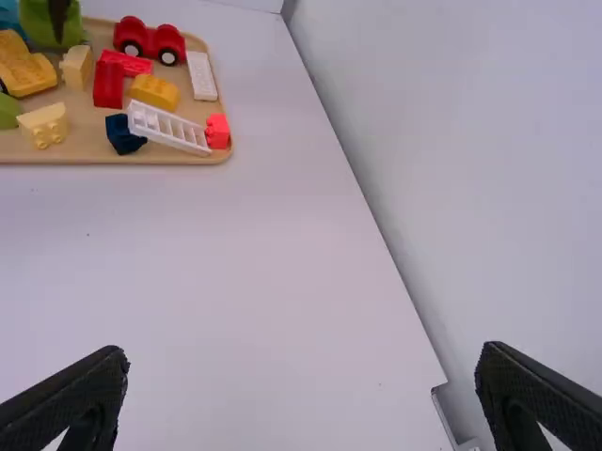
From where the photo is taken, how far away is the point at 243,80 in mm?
584

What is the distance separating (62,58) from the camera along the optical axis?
47.3 centimetres

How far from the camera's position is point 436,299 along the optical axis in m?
0.454

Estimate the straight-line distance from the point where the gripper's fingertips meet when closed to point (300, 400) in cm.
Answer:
28.4

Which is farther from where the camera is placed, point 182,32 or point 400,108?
point 182,32

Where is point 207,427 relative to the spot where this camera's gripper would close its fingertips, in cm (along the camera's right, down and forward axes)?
(-8.1, 13.2, 21.5)

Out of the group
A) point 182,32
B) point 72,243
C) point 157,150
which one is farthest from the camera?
point 182,32

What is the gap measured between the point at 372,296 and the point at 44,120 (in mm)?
406

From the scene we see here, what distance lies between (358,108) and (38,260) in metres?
0.460

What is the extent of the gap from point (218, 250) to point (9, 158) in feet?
0.752

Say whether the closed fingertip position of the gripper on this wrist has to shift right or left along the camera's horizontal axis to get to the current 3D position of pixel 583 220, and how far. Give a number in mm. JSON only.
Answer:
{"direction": "right", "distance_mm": 234}

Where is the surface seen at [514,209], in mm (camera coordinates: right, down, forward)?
(208, -21, 359)

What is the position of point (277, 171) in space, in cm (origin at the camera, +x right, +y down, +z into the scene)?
(-3.4, -7.9, 50.0)

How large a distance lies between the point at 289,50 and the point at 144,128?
1.269 feet

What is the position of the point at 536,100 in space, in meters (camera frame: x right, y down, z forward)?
(0.214, -0.119, 0.334)

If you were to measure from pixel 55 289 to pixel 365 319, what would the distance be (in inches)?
12.28

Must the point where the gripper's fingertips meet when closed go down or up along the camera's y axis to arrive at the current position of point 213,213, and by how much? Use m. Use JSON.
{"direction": "up", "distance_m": 0.054}

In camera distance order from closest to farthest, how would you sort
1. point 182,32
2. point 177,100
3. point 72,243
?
point 72,243
point 177,100
point 182,32

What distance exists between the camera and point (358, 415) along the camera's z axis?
14.17 inches

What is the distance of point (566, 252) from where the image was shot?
0.318 meters

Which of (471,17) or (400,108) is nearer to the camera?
(471,17)

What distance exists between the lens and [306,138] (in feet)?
1.834

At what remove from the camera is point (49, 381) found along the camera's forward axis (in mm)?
72

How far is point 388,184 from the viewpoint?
0.521 meters

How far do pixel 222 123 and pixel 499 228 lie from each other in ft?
1.124

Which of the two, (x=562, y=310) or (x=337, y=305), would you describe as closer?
(x=562, y=310)

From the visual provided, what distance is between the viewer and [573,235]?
31.2 centimetres
